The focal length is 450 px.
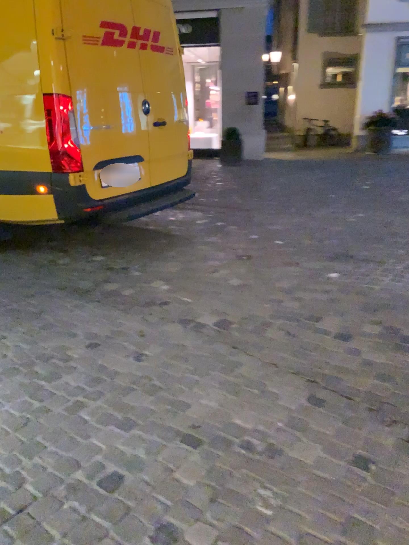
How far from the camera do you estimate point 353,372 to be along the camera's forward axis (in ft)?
7.62

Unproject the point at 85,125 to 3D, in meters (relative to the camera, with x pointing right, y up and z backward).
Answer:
(-0.89, 1.06, -3.41)

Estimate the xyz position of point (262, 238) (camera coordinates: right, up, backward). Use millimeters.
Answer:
(583, 281, -4520)

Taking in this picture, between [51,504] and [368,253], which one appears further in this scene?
[368,253]

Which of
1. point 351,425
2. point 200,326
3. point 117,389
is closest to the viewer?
point 351,425

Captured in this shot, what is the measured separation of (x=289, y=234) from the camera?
4656mm

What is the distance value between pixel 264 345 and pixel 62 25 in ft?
8.65

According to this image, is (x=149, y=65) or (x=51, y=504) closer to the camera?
(x=51, y=504)

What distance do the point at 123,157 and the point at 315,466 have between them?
9.31 feet

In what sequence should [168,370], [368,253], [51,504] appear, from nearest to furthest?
[51,504] < [168,370] < [368,253]

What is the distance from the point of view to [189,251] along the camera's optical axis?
4195mm

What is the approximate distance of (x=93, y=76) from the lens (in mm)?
3393

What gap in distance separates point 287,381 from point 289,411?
0.24 m

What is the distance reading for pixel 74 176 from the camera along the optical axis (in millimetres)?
3475

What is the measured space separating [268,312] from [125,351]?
980 millimetres

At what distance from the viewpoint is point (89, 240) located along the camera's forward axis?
4.63 metres

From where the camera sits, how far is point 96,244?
449 cm

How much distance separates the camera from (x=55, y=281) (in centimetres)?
363

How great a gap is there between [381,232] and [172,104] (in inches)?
97.8

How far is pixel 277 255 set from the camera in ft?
13.2

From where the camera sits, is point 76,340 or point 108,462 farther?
point 76,340

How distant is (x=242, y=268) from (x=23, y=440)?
228cm

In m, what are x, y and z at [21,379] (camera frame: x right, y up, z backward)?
(-0.92, -0.57, -2.30)
